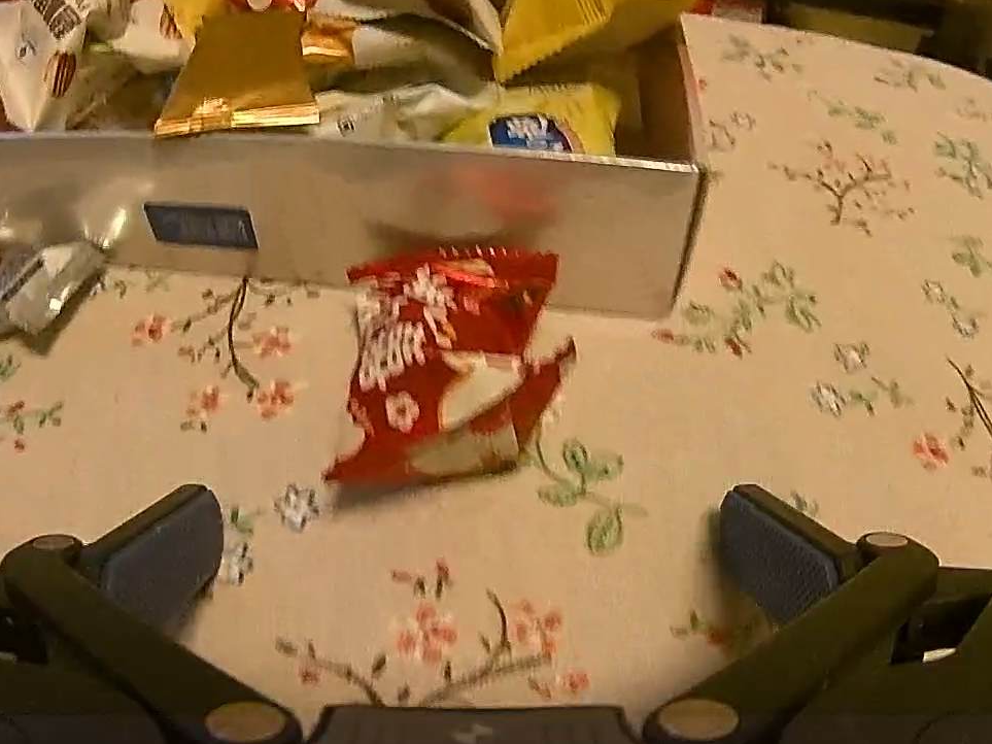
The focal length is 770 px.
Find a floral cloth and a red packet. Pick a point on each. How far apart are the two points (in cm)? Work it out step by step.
Floral cloth: pixel (925, 328), depth ≈ 19.1 cm
Red packet: pixel (444, 389), depth ≈ 14.0 cm
Difference across the image ≈ 13.4 cm
Depth difference = 19.1 - 14.0 = 5.1 cm
Total distance = sqrt(difference across the image^2 + depth difference^2) = sqrt(13.4^2 + 5.1^2) = 14.3 cm
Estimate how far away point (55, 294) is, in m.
0.186
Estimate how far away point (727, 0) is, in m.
0.918
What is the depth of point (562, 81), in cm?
23.0
